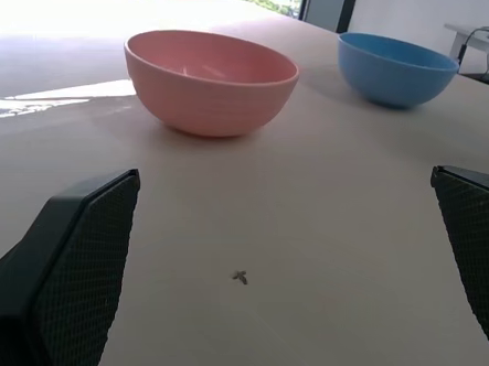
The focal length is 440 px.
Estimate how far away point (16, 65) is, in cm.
40.8
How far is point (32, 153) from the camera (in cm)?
27.6
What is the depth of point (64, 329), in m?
0.07
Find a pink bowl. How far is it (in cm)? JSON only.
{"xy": [206, 84], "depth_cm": 26.6}
